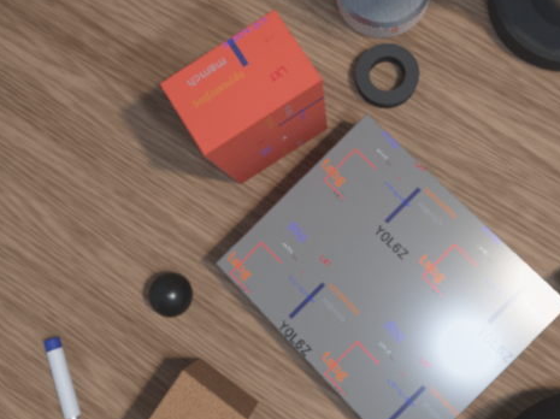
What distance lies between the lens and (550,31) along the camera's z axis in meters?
0.593

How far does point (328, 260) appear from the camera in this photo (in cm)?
57.3

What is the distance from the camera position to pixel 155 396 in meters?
0.634

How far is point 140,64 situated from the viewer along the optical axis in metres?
0.659

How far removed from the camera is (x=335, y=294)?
0.571 m

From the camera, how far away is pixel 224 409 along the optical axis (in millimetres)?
555

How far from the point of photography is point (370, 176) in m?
0.575

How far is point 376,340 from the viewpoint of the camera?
1.855ft

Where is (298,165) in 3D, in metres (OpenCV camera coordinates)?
(0.017, -0.041, 0.638)

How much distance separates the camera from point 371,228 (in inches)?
22.52
